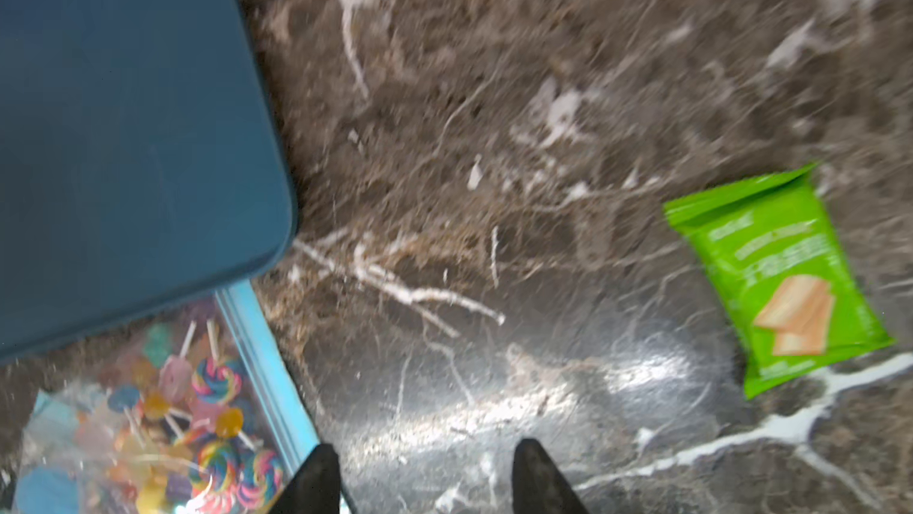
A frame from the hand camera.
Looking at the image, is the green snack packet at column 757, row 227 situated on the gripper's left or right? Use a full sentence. Compared with the jaws, the green snack packet at column 757, row 227 is off to the right.
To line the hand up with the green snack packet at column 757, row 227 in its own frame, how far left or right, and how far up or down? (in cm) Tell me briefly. You'd move 12.7 centimetres to the right and 2.0 centimetres up.
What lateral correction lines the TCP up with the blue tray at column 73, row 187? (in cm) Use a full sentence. To be in line with the blue tray at column 73, row 187, the fingertips should slide 22.4 centimetres to the left.
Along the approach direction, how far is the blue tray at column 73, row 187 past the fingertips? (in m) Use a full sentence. Counting only the direction the gripper points, the blue tray at column 73, row 187 is ahead of the jaw tips by 0.176 metres.
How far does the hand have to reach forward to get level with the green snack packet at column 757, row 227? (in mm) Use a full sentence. The along-axis distance from the fingertips to the green snack packet at column 757, row 227 works out to 78 millimetres.
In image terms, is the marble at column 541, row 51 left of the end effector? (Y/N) N
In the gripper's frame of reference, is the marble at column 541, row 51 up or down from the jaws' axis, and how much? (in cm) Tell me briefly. Shift 7.5 centimetres up.
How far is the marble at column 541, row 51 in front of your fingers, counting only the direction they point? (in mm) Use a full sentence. In the gripper's forward direction, the gap from the tips to the marble at column 541, row 51 measures 138 millimetres.
